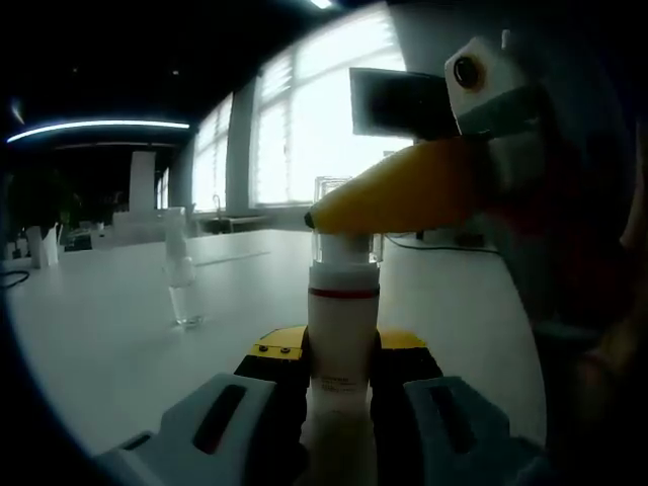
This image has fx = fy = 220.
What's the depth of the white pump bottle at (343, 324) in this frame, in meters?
The white pump bottle at (343, 324) sits about 0.081 meters away.
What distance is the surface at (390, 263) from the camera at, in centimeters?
It's about 44.1 centimeters away.
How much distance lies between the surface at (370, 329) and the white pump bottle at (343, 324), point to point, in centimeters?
Close to 1.2 centimeters.
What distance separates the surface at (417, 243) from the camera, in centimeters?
About 69.1 centimeters from the camera.
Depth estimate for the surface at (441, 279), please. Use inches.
The surface at (441, 279) sits about 12.1 inches away.
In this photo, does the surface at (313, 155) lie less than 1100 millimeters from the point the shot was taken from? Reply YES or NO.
NO.
